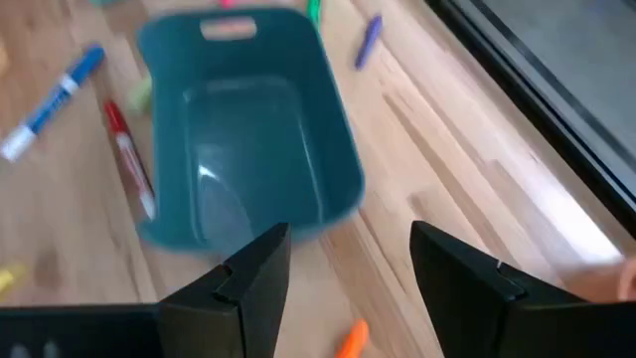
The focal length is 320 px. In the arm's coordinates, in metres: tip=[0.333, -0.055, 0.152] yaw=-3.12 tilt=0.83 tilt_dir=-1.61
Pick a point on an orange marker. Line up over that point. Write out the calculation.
Orange marker: pixel (354, 344)
Where the gripper would land: (325, 295)
Gap right in the picture ≈ 0.020 m
Gap up in the picture ≈ -0.035 m
Picture right, in the arm's axes = (cos(yaw), sin(yaw)) = (cos(-3.12), sin(-3.12)) = (-1.000, -0.022)
Picture up, in the arm's axes = (-sin(yaw), cos(yaw)) = (0.022, -1.000)
Move = gap right · picture right + gap up · picture up = 0.020 · (-1.000, -0.022) + (-0.035) · (0.022, -1.000) = (-0.021, 0.035) m
Goal = tip + move = (0.333, -0.055) + (-0.021, 0.035) = (0.312, -0.020) m
Distance to move = √((-0.021)² + 0.035²) = 0.041 m
Lined up to begin with (within 0.02 m)? 0.041 ≥ 0.02, so no
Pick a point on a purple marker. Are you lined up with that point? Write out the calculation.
Purple marker: pixel (374, 28)
Where the gripper would land: (325, 295)
Gap right in the picture ≈ 0.058 m
Gap up in the picture ≈ 0.301 m
Picture right, in the arm's axes = (cos(yaw), sin(yaw)) = (cos(-3.12), sin(-3.12)) = (-1.000, -0.022)
Picture up, in the arm's axes = (-sin(yaw), cos(yaw)) = (0.022, -1.000)
Move = gap right · picture right + gap up · picture up = 0.058 · (-1.000, -0.022) + 0.301 · (0.022, -1.000) = (-0.051, -0.302) m
Goal = tip + move = (0.333, -0.055) + (-0.051, -0.302) = (0.282, -0.357) m
Distance to move = √((-0.051)² + (-0.302)²) = 0.306 m
Lined up (within 0.02 m)? 0.306 ≥ 0.02, so no
